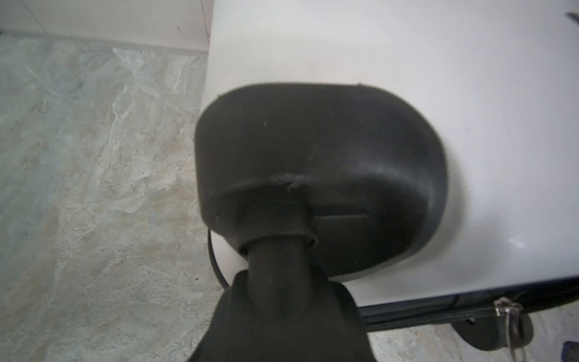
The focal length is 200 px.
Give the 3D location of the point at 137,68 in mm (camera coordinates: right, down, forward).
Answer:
(-251, -203, 356)

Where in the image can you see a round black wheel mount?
(482, 333)

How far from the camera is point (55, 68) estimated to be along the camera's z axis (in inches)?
13.17

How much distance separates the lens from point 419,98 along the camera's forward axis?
65mm

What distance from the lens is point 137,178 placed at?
0.276 metres

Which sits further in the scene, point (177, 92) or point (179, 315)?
point (177, 92)

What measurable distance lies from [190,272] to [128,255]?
75mm

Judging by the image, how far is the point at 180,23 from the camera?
0.397m

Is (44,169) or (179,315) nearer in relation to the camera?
(179,315)

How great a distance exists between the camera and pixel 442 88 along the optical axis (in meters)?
0.065

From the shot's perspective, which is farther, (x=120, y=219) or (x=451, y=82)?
(x=120, y=219)

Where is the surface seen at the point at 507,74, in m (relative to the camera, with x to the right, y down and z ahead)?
(0.074, -0.035, 0.066)

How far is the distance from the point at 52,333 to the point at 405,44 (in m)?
0.350

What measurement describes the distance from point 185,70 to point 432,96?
416 millimetres

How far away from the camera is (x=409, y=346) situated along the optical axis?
23.5cm

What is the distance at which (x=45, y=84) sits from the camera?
1.047ft

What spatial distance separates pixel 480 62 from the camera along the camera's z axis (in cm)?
6.6
